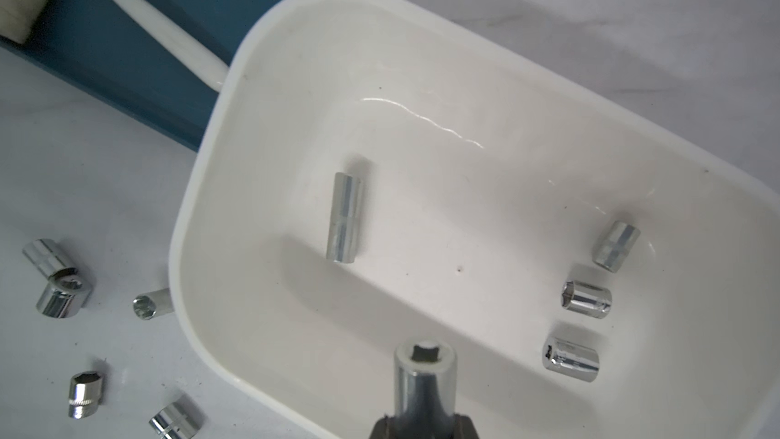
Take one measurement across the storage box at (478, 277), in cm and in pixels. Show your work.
Actual span ≈ 24.5 cm
Edges: (203, 140), (760, 418)
Span in the image = sqrt((760 - 203)^2 + (418 - 140)^2) = 623 px
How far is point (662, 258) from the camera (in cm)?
17.3
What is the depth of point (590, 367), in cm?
17.4
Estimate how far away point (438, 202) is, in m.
0.183
